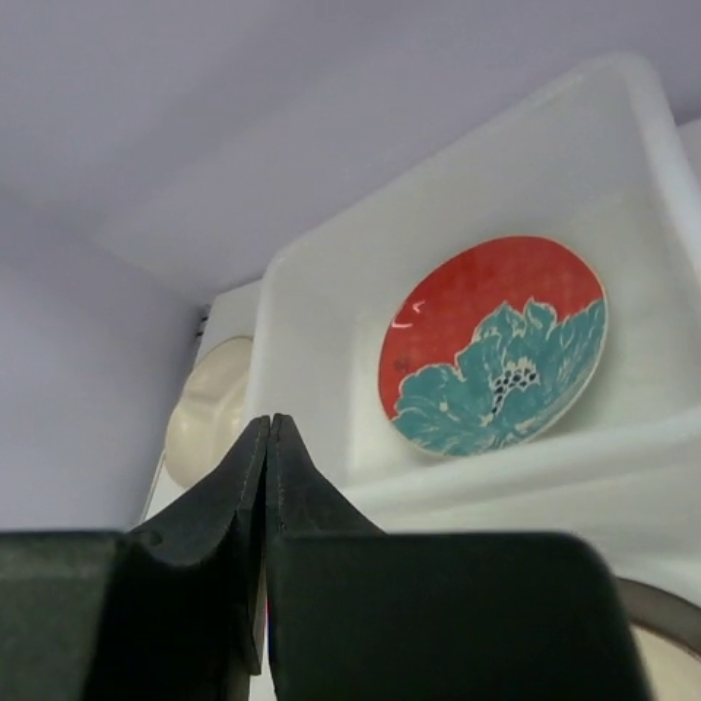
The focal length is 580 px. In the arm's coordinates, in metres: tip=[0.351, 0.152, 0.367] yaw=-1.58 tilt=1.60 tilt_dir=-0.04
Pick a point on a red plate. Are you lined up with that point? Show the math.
Red plate: at (495, 348)
Going straight down, the gripper lands at: (684, 666)
Gap right in the picture ≈ -0.036 m
Gap up in the picture ≈ 0.250 m
Picture right, in the arm's axes = (cos(yaw), sin(yaw)) = (cos(-1.58), sin(-1.58)) = (-0.009, -1.000)
Picture up, in the arm's axes = (-sin(yaw), cos(yaw)) = (1.000, -0.009)
Move = gap right × picture right + gap up × picture up = -0.036 × (-0.009, -1.000) + 0.250 × (1.000, -0.009) = (0.250, 0.034) m
Target = tip + move = (0.351, 0.152) + (0.250, 0.034) = (0.601, 0.186) m
Length of the move = √(0.250² + 0.034²) = 0.252 m
Lined up (within 0.02 m)? 0.252 ≥ 0.02, so no
